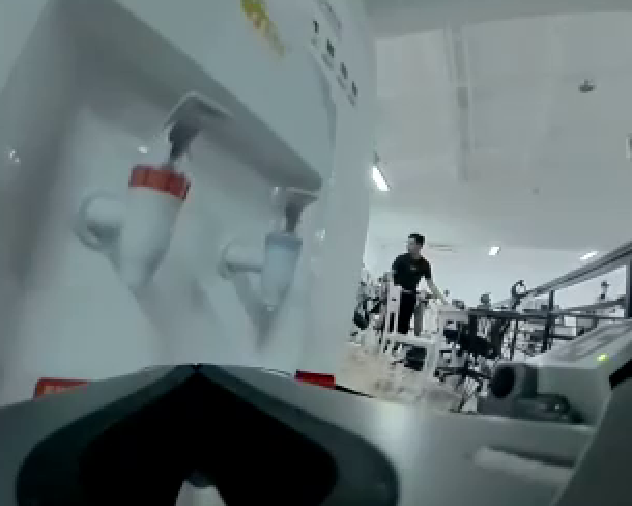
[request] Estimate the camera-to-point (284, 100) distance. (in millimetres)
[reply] About 205 mm.
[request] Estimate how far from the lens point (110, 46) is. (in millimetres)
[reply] Somewhere near 102 mm.
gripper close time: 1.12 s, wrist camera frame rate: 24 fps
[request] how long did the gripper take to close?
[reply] the gripper took 1.12 s to close.
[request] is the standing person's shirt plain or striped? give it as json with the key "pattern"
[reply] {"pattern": "plain"}
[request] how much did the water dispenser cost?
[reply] can't tell from the photo
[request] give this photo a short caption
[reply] close-up of a water dispenser indoors
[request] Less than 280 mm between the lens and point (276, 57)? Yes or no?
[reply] yes
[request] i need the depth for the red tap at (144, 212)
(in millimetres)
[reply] 97 mm or so.
